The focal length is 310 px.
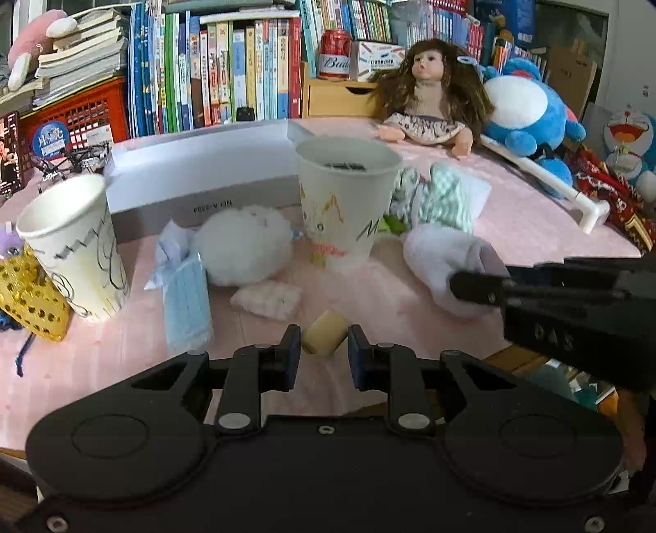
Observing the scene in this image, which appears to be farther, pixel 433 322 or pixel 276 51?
pixel 276 51

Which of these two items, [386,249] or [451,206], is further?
[386,249]

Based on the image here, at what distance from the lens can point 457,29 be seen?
577 millimetres

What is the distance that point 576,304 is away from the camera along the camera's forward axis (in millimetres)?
93

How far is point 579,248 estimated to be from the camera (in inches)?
12.17

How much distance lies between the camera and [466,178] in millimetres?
303

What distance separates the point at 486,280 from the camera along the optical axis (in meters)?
0.158

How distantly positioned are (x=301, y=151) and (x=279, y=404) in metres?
0.168

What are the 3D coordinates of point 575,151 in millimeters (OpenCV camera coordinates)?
(477, -203, 413)

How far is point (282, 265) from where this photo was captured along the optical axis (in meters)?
0.212

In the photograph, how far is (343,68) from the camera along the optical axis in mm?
554

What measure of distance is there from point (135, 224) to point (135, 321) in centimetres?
10.4

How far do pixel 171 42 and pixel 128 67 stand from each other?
0.317ft

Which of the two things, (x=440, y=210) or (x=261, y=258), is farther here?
(x=440, y=210)

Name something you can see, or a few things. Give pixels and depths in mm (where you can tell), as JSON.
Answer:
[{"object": "long white box", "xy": [205, 164], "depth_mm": 381}, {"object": "white tissue packet", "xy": [268, 299], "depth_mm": 197}, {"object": "gold perforated pouch", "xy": [28, 294]}, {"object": "paper cup", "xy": [346, 200], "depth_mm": 196}, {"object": "blue face mask", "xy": [186, 299], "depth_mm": 182}, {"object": "white fluffy ball", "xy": [241, 250], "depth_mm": 196}]

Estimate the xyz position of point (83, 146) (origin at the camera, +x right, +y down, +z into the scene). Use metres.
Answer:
(-0.493, -0.226, 0.445)

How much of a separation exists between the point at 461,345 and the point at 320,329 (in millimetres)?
107

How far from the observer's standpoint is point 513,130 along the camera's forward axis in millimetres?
429
